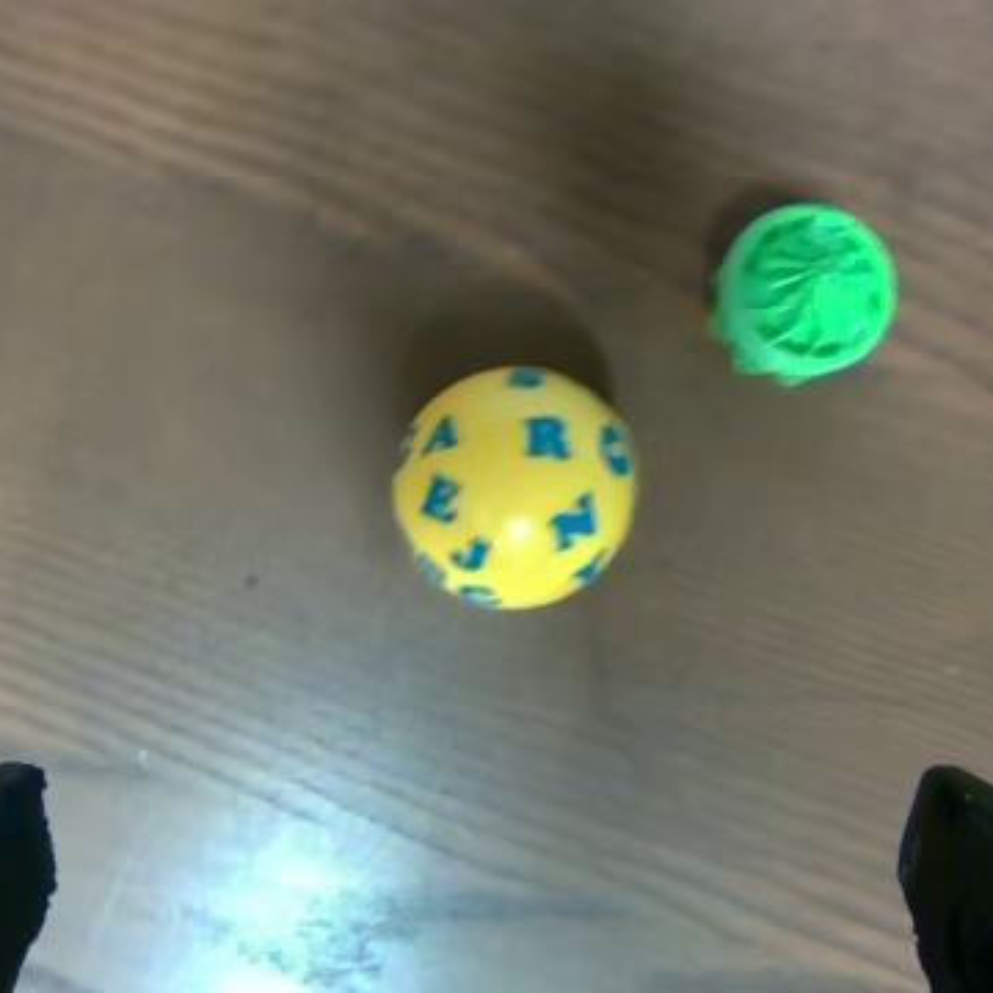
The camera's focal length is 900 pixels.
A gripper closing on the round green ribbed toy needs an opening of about 5cm.
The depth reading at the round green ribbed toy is 27cm.
